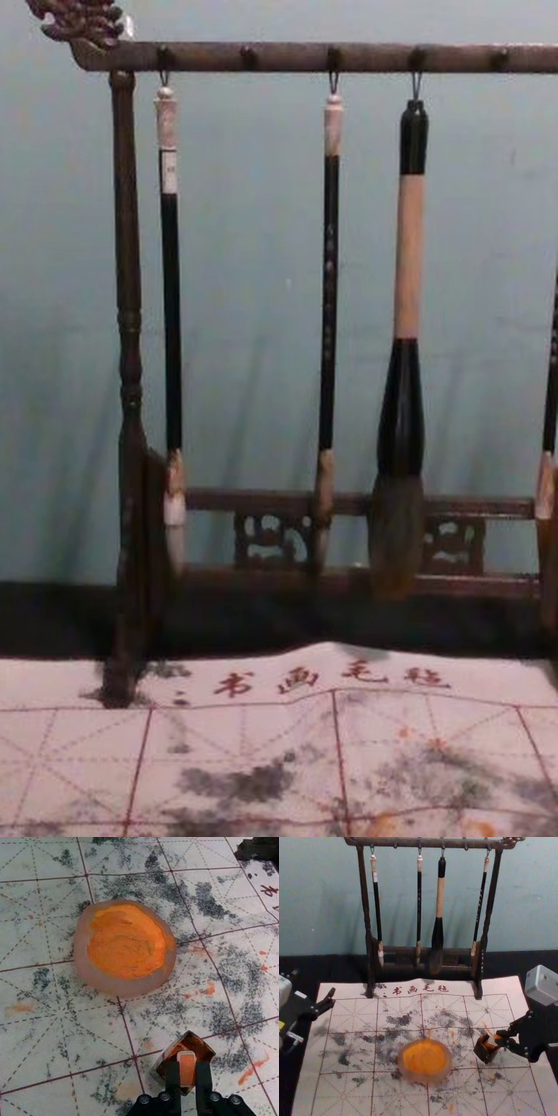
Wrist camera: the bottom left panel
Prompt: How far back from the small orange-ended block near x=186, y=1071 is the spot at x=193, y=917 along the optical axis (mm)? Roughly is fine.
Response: 169 millimeters.

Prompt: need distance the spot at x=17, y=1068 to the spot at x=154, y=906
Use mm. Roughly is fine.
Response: 200 millimeters.

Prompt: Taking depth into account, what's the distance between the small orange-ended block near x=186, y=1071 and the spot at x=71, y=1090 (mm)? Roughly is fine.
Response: 111 millimeters.

